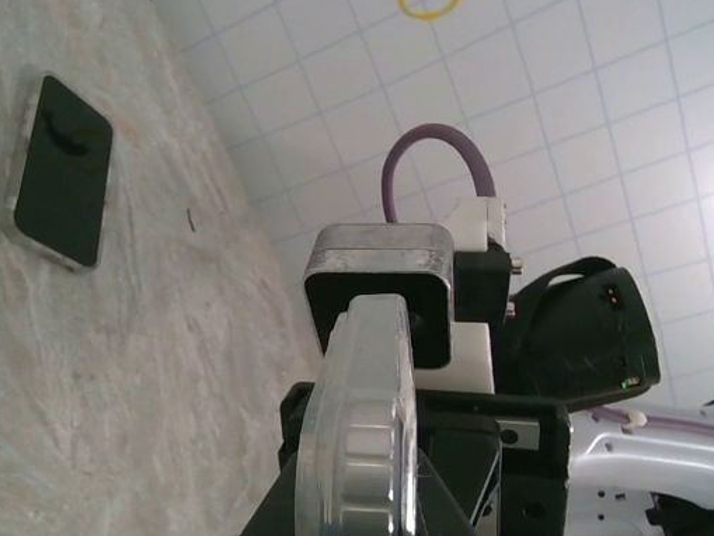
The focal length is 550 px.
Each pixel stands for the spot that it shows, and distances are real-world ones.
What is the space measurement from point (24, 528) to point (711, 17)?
785 millimetres

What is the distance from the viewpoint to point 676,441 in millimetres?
357

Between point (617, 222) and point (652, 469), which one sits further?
point (617, 222)

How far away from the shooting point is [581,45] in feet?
2.13

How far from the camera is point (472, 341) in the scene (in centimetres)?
18.2

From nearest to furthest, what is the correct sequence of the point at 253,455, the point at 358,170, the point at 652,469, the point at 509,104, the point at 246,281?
the point at 652,469
the point at 253,455
the point at 246,281
the point at 509,104
the point at 358,170

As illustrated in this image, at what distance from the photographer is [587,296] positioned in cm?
25.1

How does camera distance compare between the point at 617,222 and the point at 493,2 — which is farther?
the point at 617,222

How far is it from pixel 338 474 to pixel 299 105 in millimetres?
700

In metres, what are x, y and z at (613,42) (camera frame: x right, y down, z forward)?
(0.295, -0.258, 0.641)

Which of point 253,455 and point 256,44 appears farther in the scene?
point 256,44

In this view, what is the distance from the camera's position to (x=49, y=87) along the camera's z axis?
1.362 ft

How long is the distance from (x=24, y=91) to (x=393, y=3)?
42.8 centimetres

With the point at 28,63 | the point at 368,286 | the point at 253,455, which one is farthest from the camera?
the point at 253,455

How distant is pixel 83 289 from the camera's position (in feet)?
1.31

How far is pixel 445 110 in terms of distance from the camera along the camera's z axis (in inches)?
27.46

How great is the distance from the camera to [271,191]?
30.40 inches

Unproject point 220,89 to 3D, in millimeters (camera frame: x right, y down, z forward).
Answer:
(-180, -236, 732)

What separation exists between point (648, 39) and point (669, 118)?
9.4 centimetres

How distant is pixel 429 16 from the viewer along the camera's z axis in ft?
2.17

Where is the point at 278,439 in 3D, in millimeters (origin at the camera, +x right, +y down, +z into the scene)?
(-86, 187, 591)

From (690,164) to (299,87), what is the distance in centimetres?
49.4

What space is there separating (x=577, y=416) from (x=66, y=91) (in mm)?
442
